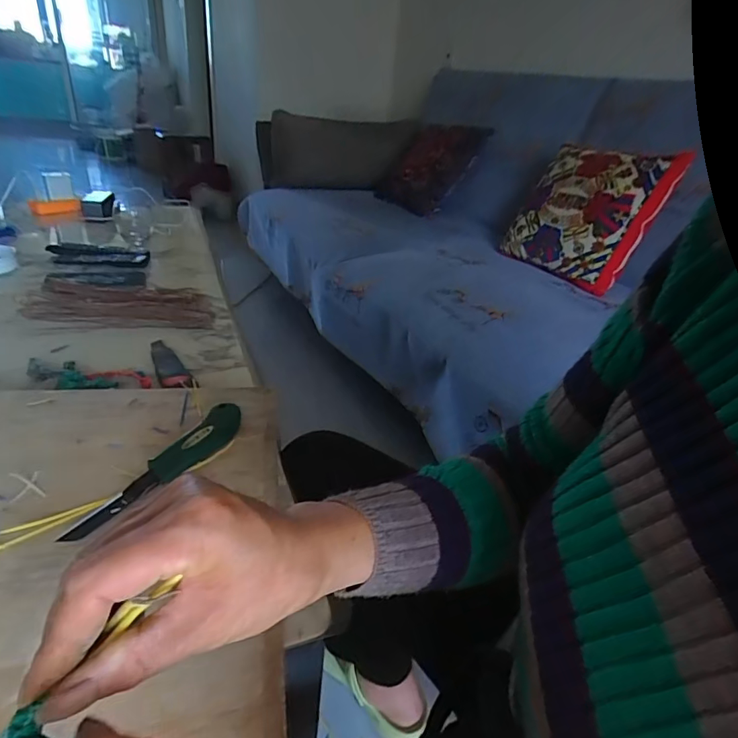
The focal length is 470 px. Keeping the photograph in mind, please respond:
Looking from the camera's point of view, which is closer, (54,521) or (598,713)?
(598,713)

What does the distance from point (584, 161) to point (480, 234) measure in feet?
1.13

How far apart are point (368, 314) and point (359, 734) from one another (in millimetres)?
816

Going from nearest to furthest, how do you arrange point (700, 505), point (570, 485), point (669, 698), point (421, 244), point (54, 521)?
point (669, 698) → point (700, 505) → point (570, 485) → point (54, 521) → point (421, 244)

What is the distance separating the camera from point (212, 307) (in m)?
0.83

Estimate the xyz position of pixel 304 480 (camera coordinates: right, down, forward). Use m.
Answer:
(-0.073, 0.126, 0.527)

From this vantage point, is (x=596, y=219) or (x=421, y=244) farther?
(x=421, y=244)

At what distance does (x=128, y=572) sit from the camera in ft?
0.53

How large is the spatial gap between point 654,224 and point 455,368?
70.6 centimetres

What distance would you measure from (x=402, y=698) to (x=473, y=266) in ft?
3.20

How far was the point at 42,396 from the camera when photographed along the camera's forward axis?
20.77 inches

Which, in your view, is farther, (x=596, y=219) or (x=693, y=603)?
(x=596, y=219)

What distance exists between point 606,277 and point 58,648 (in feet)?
4.17

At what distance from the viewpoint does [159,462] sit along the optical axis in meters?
0.44

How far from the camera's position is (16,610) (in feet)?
1.05

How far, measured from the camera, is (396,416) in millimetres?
1161

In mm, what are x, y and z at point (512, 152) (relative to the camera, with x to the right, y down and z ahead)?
(476, -718, 1550)

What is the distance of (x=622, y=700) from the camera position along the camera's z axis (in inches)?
6.91

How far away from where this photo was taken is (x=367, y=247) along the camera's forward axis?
53.44 inches

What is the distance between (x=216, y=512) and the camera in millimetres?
182

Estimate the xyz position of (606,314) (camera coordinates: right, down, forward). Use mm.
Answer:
(524, -121, 1031)

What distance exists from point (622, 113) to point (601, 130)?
0.06 m

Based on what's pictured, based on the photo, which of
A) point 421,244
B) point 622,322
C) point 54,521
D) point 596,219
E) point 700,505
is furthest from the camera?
point 421,244
